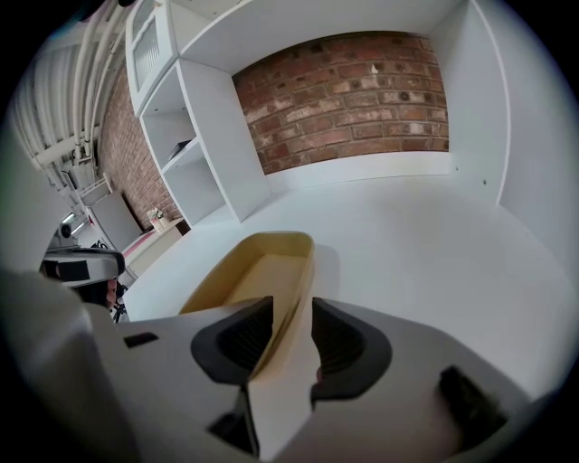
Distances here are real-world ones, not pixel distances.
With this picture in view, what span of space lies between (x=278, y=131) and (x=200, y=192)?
42.0cm

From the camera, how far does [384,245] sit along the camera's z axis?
0.588 feet

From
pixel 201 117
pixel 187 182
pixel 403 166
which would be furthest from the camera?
pixel 187 182

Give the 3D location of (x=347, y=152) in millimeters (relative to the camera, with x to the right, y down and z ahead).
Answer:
(225, -304, 467)

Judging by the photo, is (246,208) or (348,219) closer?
(348,219)

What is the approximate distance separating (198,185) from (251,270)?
1.768 feet

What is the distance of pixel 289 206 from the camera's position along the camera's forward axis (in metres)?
0.388

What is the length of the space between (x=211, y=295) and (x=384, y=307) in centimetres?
19.9

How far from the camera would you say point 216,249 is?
30.7 cm

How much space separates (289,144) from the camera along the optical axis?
0.508 meters

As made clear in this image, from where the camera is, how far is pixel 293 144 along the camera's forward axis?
1.658 ft

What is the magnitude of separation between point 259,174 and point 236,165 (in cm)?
12.1

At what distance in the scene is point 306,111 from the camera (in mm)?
419

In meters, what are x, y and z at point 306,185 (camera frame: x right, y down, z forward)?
(0.062, -0.170, 0.503)

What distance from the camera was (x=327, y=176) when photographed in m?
0.462

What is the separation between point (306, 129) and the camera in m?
0.460

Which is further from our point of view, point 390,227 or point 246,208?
point 246,208
